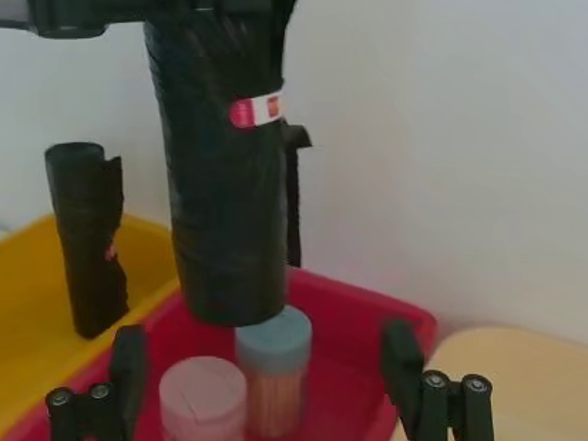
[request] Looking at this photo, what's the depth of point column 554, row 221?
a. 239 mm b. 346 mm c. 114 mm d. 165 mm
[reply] b
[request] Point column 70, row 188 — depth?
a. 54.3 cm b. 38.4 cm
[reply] b
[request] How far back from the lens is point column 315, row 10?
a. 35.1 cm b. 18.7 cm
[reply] a
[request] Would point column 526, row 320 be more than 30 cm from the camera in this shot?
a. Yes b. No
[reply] a
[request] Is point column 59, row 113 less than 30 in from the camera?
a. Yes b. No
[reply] a
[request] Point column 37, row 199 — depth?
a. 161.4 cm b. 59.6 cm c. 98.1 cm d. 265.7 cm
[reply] b
